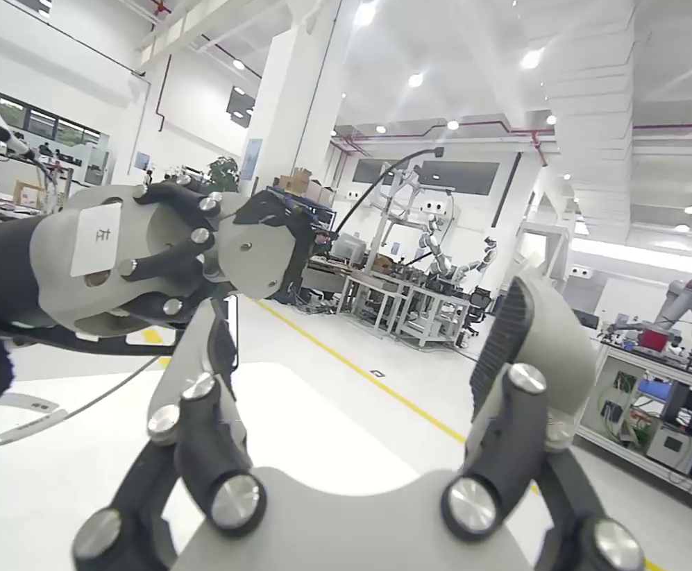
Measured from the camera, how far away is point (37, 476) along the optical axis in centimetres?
37.5

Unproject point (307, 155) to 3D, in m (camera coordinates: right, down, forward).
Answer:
(-0.750, -2.564, 6.117)

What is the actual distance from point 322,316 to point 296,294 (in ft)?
1.57

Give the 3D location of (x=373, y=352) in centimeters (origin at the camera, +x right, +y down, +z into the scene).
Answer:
(31.8, 75.7, 352.5)

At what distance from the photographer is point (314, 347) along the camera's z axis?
121.94 inches

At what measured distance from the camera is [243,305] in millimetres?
3669

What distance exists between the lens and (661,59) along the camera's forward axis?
19.283ft

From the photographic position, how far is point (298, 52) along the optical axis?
5.53 m

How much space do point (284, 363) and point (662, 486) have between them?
10.289 ft

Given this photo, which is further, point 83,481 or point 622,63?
point 622,63

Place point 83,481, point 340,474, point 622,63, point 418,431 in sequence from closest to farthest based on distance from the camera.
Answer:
point 83,481 < point 340,474 < point 418,431 < point 622,63

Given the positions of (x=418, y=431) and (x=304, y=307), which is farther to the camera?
(x=304, y=307)

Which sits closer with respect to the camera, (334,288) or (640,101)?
(334,288)

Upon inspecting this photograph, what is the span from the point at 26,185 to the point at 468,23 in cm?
815.3

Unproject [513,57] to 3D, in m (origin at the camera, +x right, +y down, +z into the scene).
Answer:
(3.985, -5.400, 7.182)

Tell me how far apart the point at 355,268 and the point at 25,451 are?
4.48 m

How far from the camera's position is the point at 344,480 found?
20.10 inches

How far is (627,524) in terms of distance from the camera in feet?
5.89

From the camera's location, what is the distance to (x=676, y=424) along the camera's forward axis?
2.40 meters

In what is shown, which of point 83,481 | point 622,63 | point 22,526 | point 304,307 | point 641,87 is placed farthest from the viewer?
point 641,87

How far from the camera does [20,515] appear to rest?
332 millimetres

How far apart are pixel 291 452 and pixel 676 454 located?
322.2 cm

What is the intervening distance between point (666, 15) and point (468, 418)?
7.96 meters
